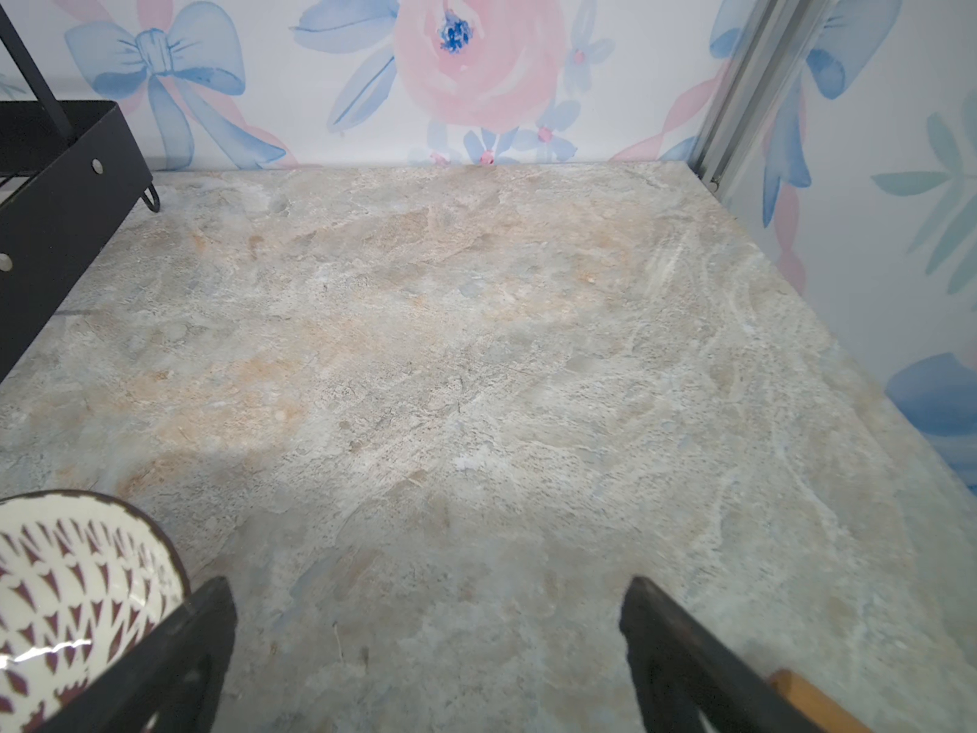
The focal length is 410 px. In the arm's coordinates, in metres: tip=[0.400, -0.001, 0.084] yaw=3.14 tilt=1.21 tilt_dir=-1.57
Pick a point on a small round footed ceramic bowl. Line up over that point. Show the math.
Small round footed ceramic bowl: pixel (16, 599)
Spot straight below the gripper: (435, 666)
Offset right in the image ≈ -0.139 m
Offset up in the image ≈ 0.010 m
Image right, in the arm's axes = (cos(yaw), sin(yaw)) = (cos(3.14), sin(3.14)) = (-1.000, 0.002)
Image up, in the arm's axes = (-sin(yaw), cos(yaw)) = (-0.002, -1.000)
Move = offset right × image right + offset up × image up = -0.139 × (-1.000, 0.002) + 0.010 × (-0.002, -1.000) = (0.139, -0.010) m
New position = tip + move = (0.400, -0.001) + (0.139, -0.010) = (0.539, -0.011) m
Distance to move = √(0.139² + (-0.010)²) = 0.139 m
Lined up already (within 0.02 m)? 0.139 ≥ 0.02, so no
